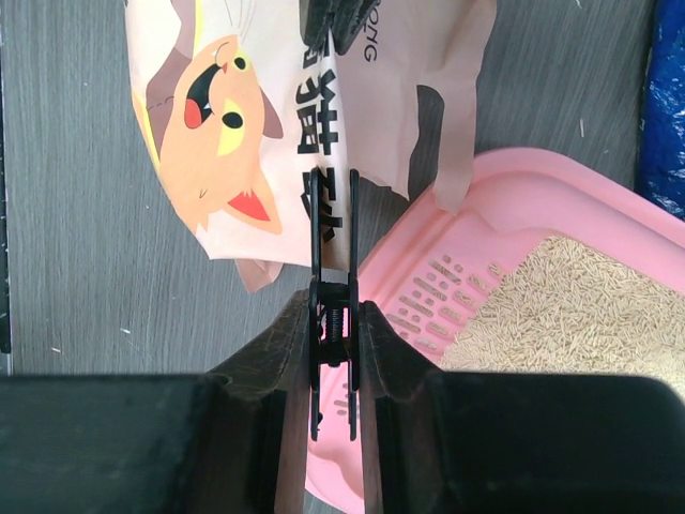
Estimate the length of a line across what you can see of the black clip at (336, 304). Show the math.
Physical span ~ 1.6 cm
Opposite edges: (308, 304), (358, 304)
Span in the image = 358 - 308 = 50 px
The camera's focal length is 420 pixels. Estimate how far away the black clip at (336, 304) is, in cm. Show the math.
Depth = focal length * physical span / span in the image = 420 * 1.6 / 50 = 13.4 cm
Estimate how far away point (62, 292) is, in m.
0.34
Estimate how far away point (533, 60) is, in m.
0.29
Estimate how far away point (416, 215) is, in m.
0.23
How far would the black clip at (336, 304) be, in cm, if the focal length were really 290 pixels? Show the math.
Depth = focal length * physical span / span in the image = 290 * 1.6 / 50 = 9.3 cm
